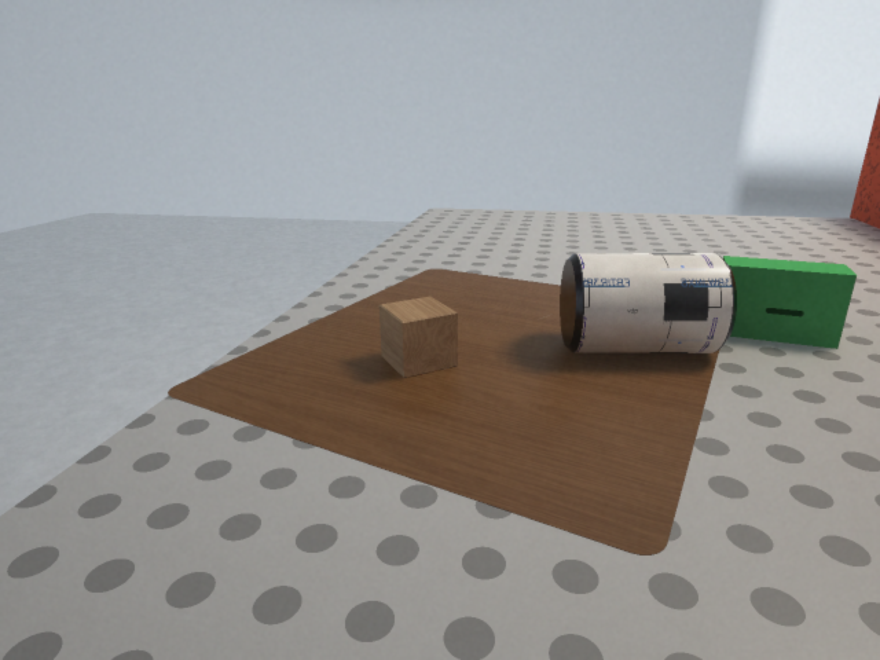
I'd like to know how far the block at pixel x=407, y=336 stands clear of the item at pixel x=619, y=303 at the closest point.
Around 3.2 inches.
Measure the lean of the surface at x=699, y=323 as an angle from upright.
Around 4 degrees.
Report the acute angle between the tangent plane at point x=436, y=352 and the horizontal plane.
Around 90 degrees.
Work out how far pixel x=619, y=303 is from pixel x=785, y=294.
Around 5.9 inches.
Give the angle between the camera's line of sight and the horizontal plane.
Around 21 degrees.
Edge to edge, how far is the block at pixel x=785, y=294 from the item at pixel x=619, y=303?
Around 0.7 inches.
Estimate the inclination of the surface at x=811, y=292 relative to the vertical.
Around 0 degrees.
